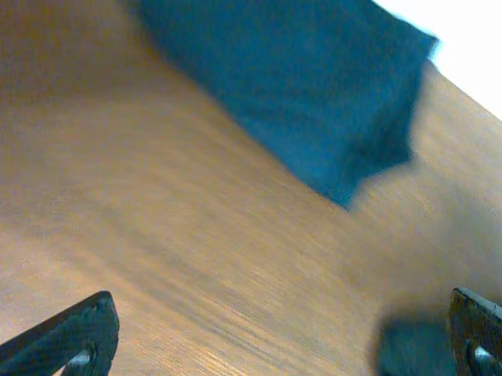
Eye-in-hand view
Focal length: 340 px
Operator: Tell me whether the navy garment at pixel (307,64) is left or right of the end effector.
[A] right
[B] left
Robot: A
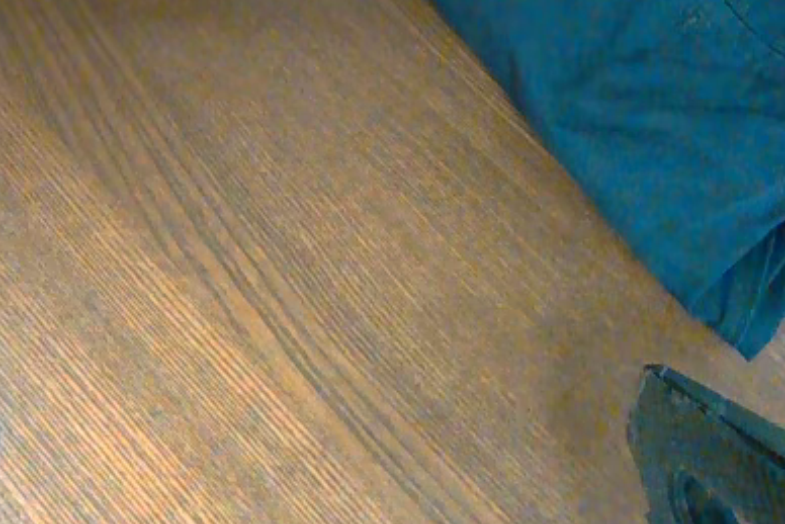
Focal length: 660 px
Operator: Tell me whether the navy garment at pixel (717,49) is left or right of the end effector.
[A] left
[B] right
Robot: B
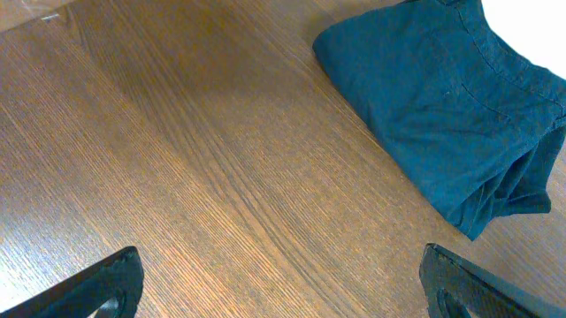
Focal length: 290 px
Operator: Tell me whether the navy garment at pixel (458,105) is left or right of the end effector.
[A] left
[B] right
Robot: B
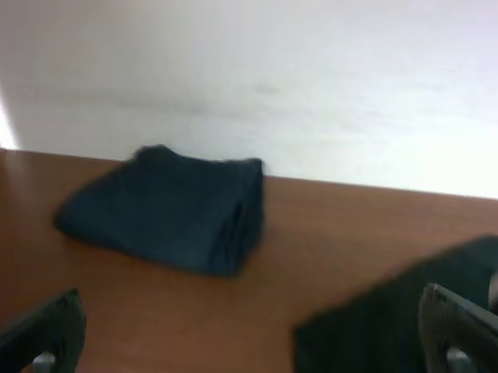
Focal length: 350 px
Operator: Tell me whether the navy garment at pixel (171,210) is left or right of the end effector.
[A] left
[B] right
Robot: A
